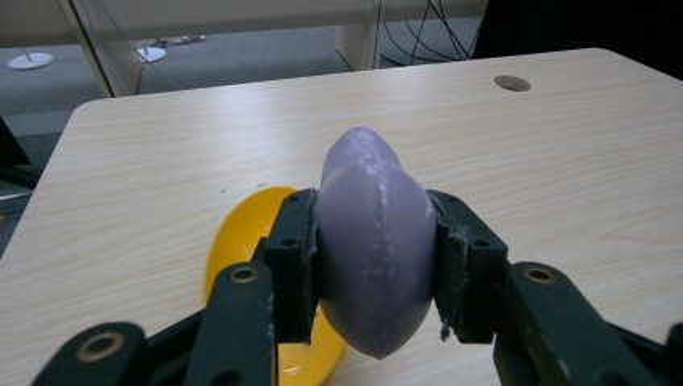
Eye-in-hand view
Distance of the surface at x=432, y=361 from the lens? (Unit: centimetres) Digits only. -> 20.5
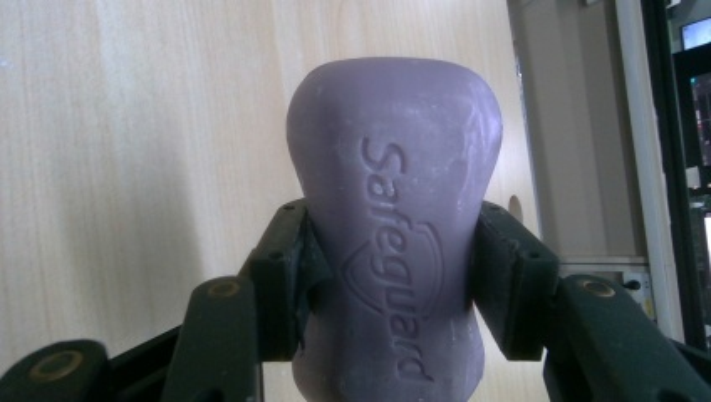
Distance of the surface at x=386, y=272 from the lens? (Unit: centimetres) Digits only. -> 7.4
